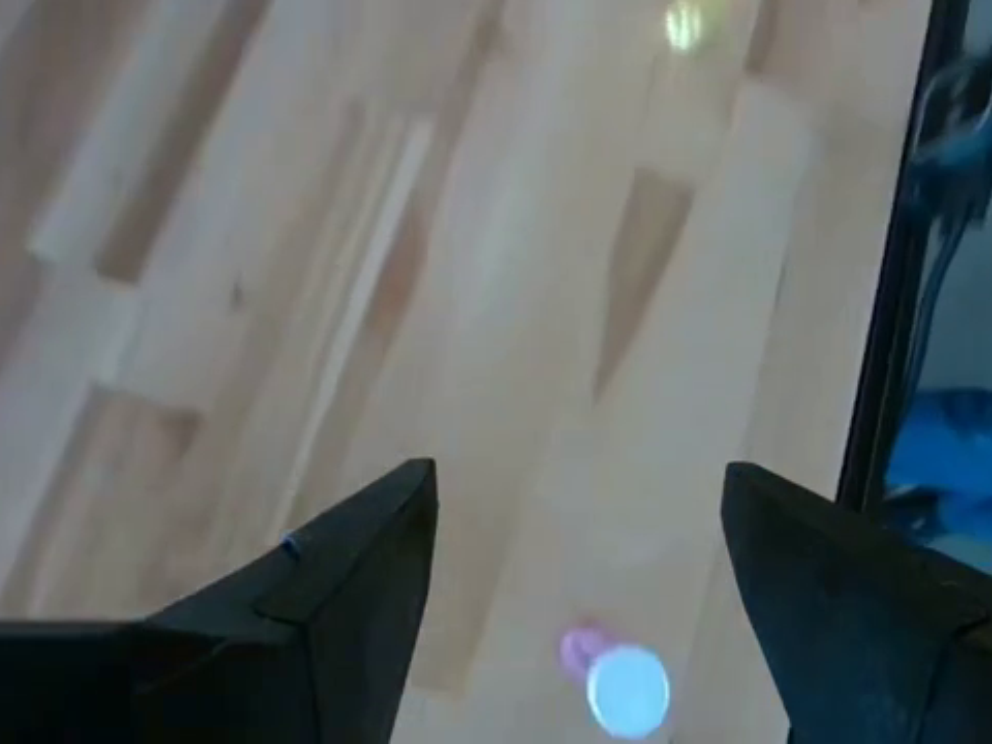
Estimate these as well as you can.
hand lateral shift for the pink bottle at (614, 683) = Right by 0.017 m
forward reach from fingertips to the pink bottle at (614, 683) = 0.075 m
hand-cam up/down offset from the gripper's centerline to the pink bottle at (614, 683) = Down by 0.113 m
